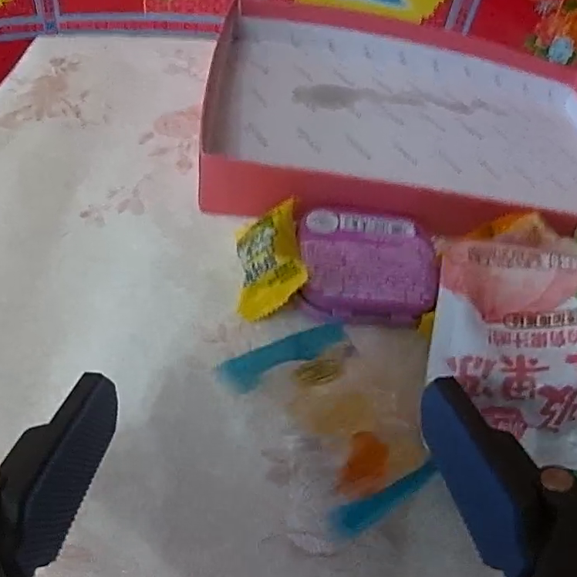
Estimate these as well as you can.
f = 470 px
How far off is the yellow candy located at (267, 261) from the white peach pouch located at (541, 353)? I need it in mm. Tell me briefly. -> Somewhere around 94 millimetres.
At what distance from the camera does the purple case appear? I need it in mm. Tell me briefly. -> I'd estimate 173 millimetres.
length the yellow candy please
I need it in mm. Tell me briefly. -> It comes to about 39 millimetres.
Tell me the distance between the camera and the white peach pouch. I need it in mm. Tell me briefly. -> Close to 119 millimetres.
What's the distance to the yellow candy from the camera position? I need it in mm. Tell me briefly. -> 160 millimetres from the camera.
